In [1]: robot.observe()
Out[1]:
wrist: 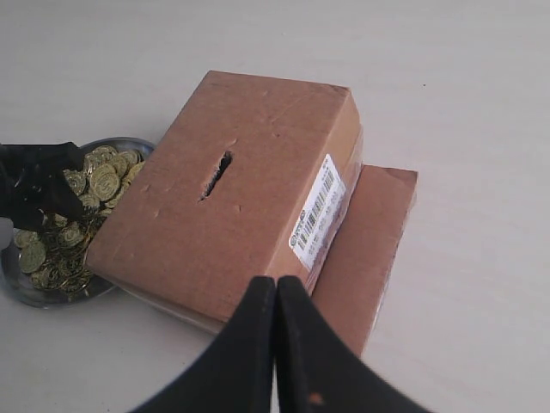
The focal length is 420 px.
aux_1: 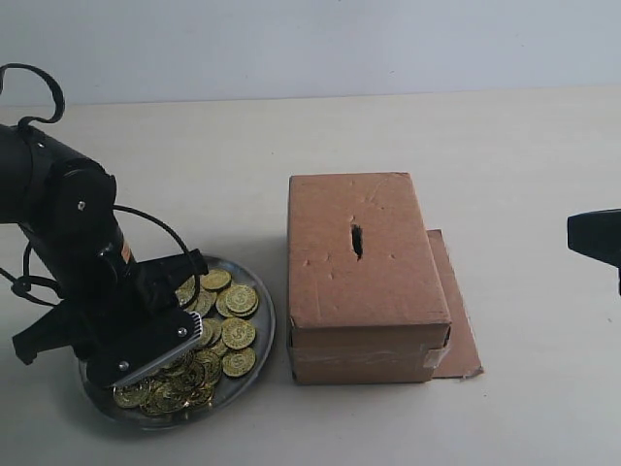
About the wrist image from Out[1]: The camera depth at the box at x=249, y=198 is 0.287 m.
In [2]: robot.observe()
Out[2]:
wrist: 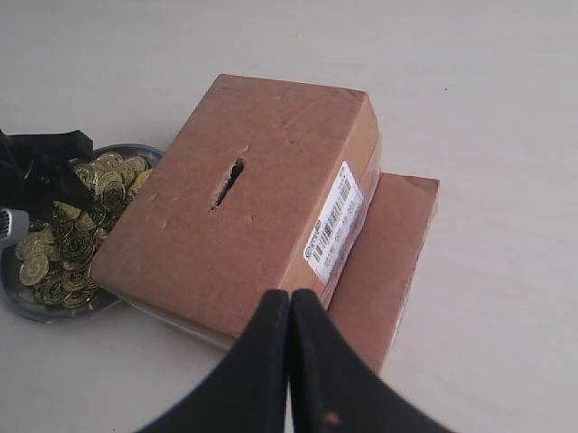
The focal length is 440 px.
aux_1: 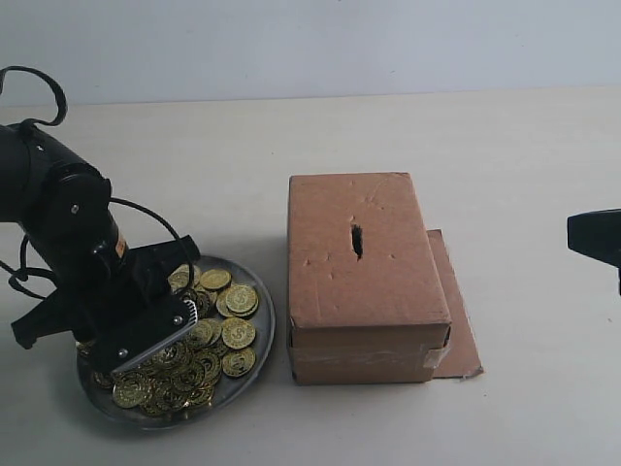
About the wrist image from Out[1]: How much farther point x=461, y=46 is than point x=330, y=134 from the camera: 0.158 m.
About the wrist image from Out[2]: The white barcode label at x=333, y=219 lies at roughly 0.301 m from the camera.
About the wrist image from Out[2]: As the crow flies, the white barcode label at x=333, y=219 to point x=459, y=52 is 0.277 m.
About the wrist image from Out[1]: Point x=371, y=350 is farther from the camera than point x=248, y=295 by 0.214 m.
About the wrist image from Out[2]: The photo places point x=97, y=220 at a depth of 0.454 m.
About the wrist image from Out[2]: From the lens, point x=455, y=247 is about 0.352 m away.
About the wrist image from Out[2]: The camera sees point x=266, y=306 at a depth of 0.104 m.
